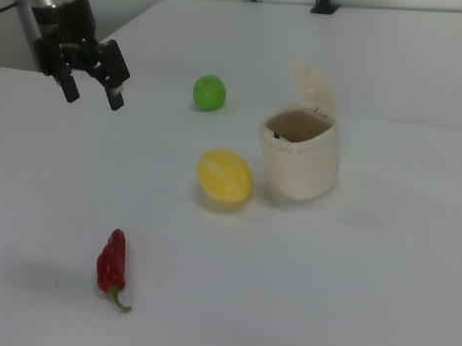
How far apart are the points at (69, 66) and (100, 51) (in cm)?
8.3
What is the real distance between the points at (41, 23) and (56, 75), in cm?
10.8
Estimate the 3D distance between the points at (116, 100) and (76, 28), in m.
0.12
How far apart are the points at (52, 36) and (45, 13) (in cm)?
3.2
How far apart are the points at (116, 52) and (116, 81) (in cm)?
3.9
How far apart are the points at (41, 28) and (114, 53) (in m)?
0.10
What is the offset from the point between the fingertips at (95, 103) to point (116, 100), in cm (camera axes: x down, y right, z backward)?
-0.2, 4.1, 4.1
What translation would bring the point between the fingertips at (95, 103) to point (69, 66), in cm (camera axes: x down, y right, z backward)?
-5.2, -2.8, 3.6
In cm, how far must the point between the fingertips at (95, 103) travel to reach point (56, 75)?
6.9
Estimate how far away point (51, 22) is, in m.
0.79
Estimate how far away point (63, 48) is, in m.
0.84
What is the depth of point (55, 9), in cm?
80.0
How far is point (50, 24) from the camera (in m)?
0.79
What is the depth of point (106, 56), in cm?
80.3
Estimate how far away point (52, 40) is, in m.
0.80
